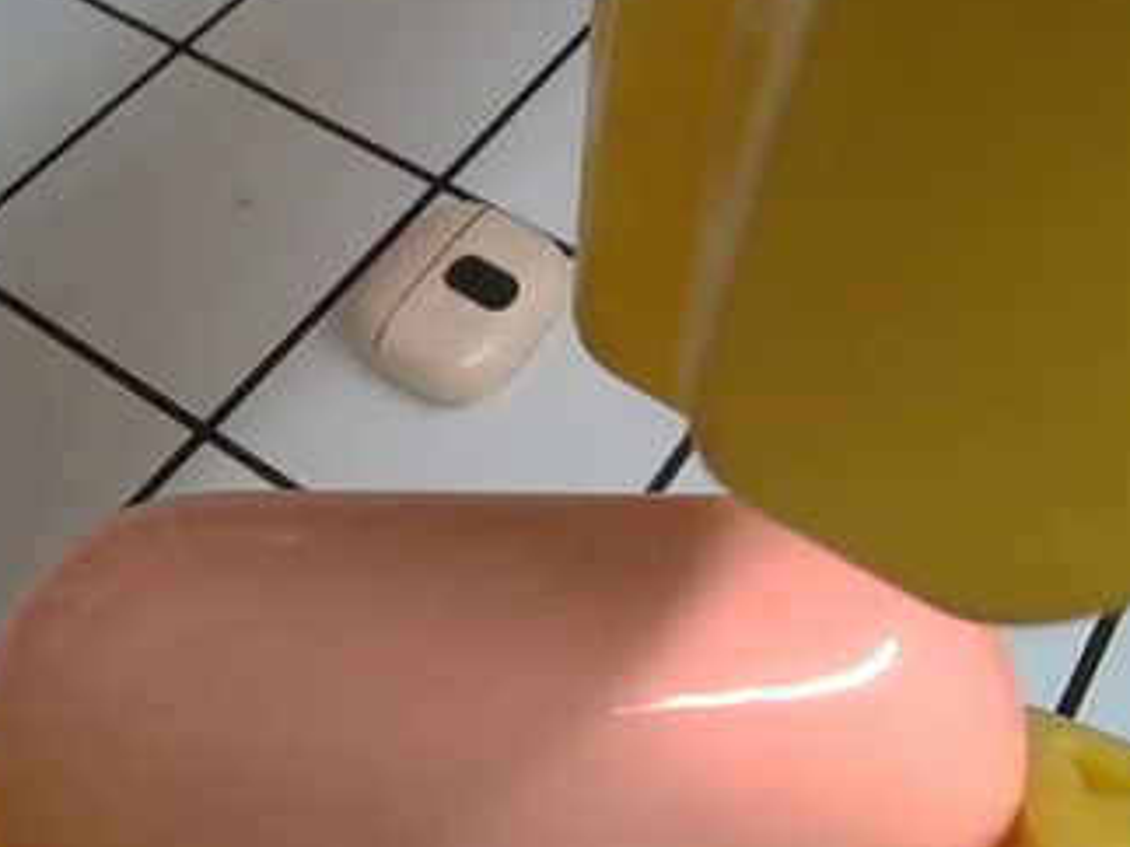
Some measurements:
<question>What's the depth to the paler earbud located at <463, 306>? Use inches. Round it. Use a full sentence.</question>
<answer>The paler earbud located at <463, 306> sits 13 inches from the camera.</answer>
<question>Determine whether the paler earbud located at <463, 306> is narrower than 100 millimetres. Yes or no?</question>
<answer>Yes.</answer>
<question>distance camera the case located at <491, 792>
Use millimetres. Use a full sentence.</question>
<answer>Relative to the camera, the case located at <491, 792> sits at a depth of 67 millimetres.</answer>
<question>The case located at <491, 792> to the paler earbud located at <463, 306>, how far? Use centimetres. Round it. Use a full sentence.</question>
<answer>The Euclidean distance from the case located at <491, 792> to the paler earbud located at <463, 306> measures 27 centimetres.</answer>
